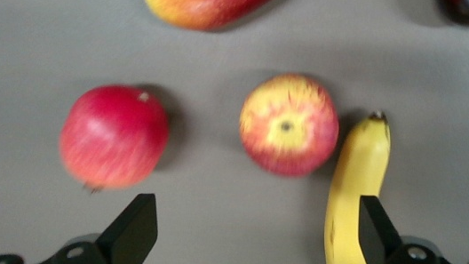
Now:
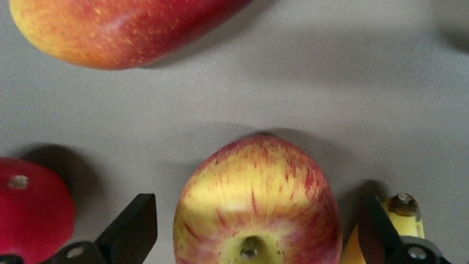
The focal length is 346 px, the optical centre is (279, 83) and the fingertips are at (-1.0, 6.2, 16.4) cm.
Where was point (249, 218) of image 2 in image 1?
[286, 106]
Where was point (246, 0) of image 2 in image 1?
out of view
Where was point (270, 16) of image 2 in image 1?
out of view
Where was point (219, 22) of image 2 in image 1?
[267, 1]
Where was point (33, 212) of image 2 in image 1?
[154, 115]
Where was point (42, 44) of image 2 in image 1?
[164, 12]
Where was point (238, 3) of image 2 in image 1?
out of view
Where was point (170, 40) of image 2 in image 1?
[239, 10]
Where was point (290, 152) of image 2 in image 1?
[309, 78]
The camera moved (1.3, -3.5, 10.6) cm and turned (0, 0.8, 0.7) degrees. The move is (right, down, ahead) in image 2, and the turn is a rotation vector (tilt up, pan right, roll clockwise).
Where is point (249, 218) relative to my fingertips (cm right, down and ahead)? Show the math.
Same point in image 1: (286, 106)
Lens distortion: small
Without the rotation = (286, 106) rotated by (0, -0.8, -0.7) degrees = (281, 106)
Disparity in y = 106 - 218 = -112 px
Pixels from centre = 106 - 83 = 23 px
Depth = (focal length * move down - pixels from centre * move ahead) / disparity = (346 * (-3.5) - 23 * 10.6) / (-112) = (-1211 - 243.8) / (-112) = -1454.8 / (-112) = 13.0 cm
Right of the camera = (x - centre x) * depth / focal length = (249 - 279) * 13.0 / 346 = -1.1 cm
Down from the camera = (y - centre y) * depth / focal length = (218 - 83) * 13.0 / 346 = 5.1 cm
Offset = (right, down, depth) - fingertips = (-1.1, 5.1, 13.0) - (-1.0, 6.2, 16.4) = (-0.1, -1.1, -3.4) cm
Between the fingers? maybe
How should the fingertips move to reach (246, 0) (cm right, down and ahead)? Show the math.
Same point in image 1: out of view, so can't triangulate
Depth ≈ 15.1 cm
Right of the camera = (x - centre x) * depth / focal length = (246 - 279) * 15.1 / 346 = -1.4 cm
Down from the camera = (y - centre y) * depth / focal length = (0 - 83) * 15.1 / 346 = -3.6 cm
Offset = (right, down, depth) - fingertips = (-1.4, -3.6, 15.1) - (-1.0, 6.2, 16.4) = (-0.4, -9.8, -1.3) cm
Between the fingers? no
